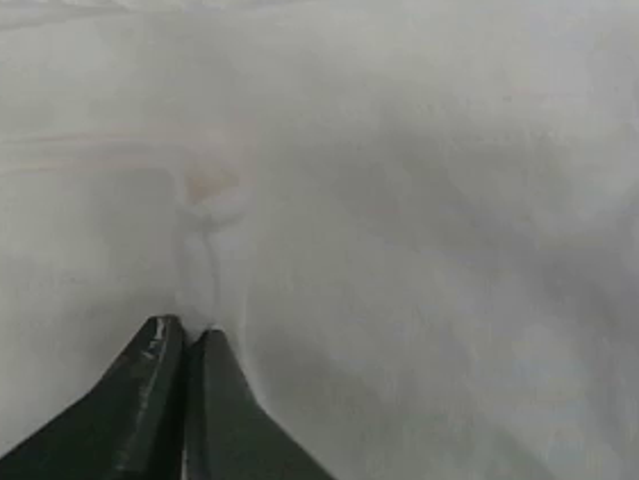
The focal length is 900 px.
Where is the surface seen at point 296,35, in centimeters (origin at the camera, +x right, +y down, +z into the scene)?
(-0.4, -3.4, 14.9)

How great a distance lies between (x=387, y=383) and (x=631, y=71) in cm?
6.4

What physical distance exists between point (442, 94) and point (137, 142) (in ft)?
0.168

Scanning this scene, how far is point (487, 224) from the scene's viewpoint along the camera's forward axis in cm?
15.1

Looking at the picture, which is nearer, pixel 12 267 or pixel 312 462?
pixel 312 462

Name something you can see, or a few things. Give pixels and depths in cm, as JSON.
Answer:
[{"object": "white cloth", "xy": [403, 210], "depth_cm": 15.3}]

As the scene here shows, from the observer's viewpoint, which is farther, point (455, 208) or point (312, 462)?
point (455, 208)

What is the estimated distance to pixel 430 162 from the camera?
15.0 cm

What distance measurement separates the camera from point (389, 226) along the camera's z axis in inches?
6.06

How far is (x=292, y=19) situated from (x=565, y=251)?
2.30 inches

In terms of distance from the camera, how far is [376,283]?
15.6cm

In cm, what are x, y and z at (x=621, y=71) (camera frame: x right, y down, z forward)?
(4.8, -2.7, 14.8)

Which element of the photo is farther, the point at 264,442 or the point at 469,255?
the point at 469,255

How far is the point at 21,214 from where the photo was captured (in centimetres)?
15.0

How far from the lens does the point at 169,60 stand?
0.149m

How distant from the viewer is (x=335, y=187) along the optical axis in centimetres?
15.3

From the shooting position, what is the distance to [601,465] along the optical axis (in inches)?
5.88
